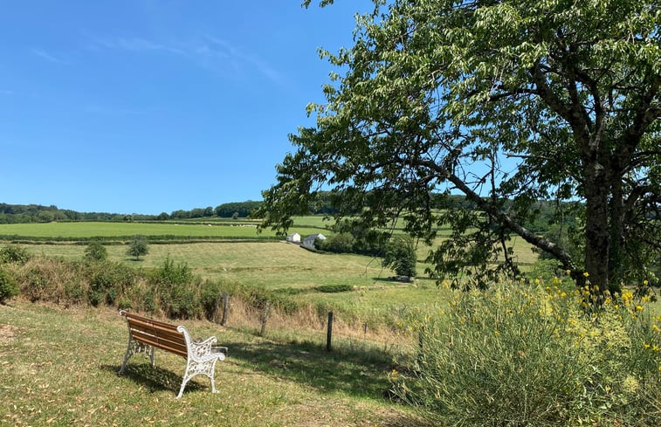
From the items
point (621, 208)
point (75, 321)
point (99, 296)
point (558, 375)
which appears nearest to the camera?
point (558, 375)

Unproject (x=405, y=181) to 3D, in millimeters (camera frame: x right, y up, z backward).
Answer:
(1716, 738, -9523)

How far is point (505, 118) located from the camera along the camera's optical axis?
8.73 meters

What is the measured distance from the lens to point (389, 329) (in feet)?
66.9

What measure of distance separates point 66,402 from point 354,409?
12.1 ft

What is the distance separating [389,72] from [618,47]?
320cm

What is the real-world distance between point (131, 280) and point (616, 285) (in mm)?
15743

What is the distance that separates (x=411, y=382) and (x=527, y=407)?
324 centimetres

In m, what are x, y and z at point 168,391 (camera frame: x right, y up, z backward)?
(-2.35, -2.59, -6.06)

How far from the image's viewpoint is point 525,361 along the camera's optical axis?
3.80 m

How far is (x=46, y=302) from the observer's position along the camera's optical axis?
576 inches

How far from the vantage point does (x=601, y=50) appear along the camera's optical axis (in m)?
5.80

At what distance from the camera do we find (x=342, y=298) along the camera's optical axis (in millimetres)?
42281

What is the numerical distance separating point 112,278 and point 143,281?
127cm

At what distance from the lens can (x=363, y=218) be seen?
10.3m

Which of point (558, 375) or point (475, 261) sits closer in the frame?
point (558, 375)

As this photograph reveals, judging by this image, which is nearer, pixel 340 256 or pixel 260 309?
pixel 260 309

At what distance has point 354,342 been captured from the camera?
50.3ft

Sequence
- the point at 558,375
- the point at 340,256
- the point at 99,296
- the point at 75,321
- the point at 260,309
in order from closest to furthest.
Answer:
the point at 558,375 < the point at 75,321 < the point at 99,296 < the point at 260,309 < the point at 340,256

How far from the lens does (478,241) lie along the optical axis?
1053 cm

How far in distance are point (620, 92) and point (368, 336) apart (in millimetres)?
13283

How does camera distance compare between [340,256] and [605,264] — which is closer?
[605,264]

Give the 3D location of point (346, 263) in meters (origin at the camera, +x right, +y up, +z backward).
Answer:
(2.48, -7.87, -65.88)
